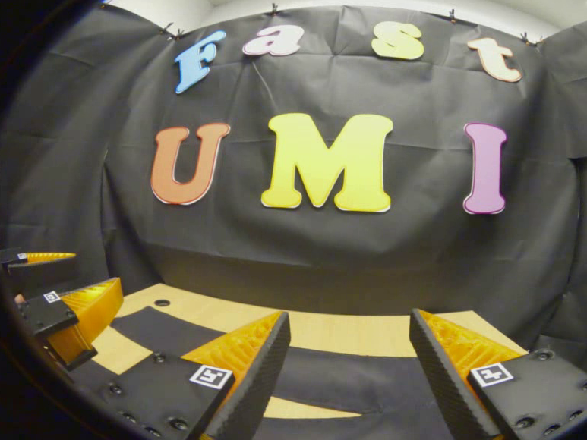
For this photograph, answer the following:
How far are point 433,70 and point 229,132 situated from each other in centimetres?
76.2

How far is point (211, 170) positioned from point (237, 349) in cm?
70.2

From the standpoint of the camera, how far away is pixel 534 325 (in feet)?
1.62

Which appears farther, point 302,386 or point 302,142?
point 302,142

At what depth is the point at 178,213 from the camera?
758 mm

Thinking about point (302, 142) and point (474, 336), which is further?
point (302, 142)

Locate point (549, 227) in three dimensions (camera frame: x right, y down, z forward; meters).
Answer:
(0.884, 0.036, 0.498)

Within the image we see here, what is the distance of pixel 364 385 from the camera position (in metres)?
0.34

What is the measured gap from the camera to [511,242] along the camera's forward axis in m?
0.56

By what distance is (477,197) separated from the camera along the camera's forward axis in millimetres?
561

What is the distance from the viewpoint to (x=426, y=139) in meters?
0.60

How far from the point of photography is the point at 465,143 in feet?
1.86

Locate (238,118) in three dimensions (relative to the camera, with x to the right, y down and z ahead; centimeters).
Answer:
(-19.2, -35.8, 70.5)

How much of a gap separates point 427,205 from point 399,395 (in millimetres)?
540

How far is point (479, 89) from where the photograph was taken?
56.4cm

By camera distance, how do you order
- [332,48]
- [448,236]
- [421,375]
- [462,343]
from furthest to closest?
[332,48]
[448,236]
[421,375]
[462,343]

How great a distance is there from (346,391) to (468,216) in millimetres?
610

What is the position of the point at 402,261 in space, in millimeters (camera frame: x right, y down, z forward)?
(298, 134, 619)

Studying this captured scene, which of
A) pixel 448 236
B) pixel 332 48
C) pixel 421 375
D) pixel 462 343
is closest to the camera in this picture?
pixel 462 343

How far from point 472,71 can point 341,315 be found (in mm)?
1130

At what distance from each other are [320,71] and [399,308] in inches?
36.09

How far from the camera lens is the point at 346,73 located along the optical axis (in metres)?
0.66

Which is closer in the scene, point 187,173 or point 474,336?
point 474,336
